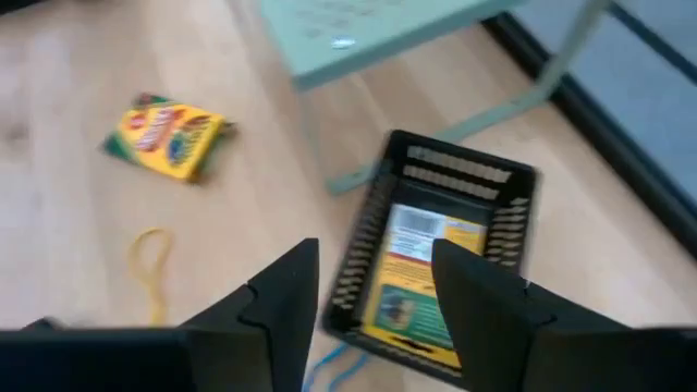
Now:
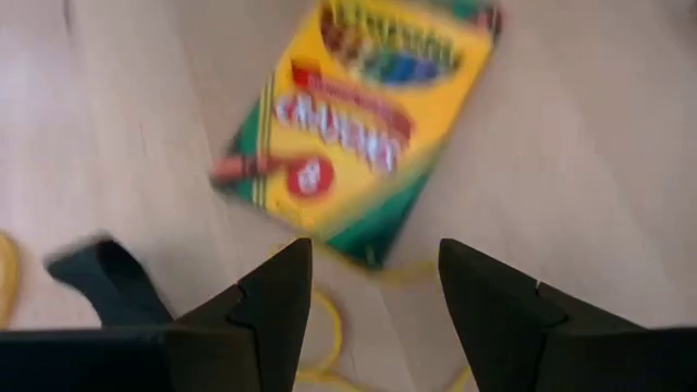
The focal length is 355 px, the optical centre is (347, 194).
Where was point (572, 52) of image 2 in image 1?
[275, 210]
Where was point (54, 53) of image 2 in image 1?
[26, 222]
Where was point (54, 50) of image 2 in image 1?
[26, 220]
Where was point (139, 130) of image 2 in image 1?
[69, 260]
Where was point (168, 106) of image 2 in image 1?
[85, 247]
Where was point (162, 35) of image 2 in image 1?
[85, 209]
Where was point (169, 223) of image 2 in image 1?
[81, 307]
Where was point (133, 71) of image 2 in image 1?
[68, 229]
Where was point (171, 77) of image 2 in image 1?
[88, 232]
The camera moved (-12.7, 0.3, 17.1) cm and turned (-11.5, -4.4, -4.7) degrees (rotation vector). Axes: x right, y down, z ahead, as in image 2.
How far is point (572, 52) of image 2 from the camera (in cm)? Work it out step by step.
In image 1: (275, 210)
Lens distortion: small
Without the rotation = (275, 210) rotated by (11.5, 4.4, 4.7) degrees = (304, 134)
Parallax in x = 304 − 572 = -268 px
Pixels from centre = 304 − 347 = -43 px
Depth = (focal length × move right − pixels from centre × move ahead) / parallax = (355 × (-12.7) − (-43) × 17.1) / (-268) = (-4508.5 − (-735.3)) / (-268) = -3773.2 / (-268) = 14.1 cm
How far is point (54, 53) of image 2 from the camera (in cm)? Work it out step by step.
In image 1: (26, 222)
Lens distortion: small
Without the rotation = (26, 222) rotated by (11.5, 4.4, 4.7) degrees = (71, 127)
Parallax in y = 127 − 53 = 74 px
Pixels from centre = 127 − 194 = -67 px
Depth = (focal length × move down − pixels from centre × move ahead) / parallax = (355 × 0.3 − (-67) × 17.1) / 74 = (106.5 − (-1145.7)) / 74 = 1252.2 / 74 = 16.9 cm
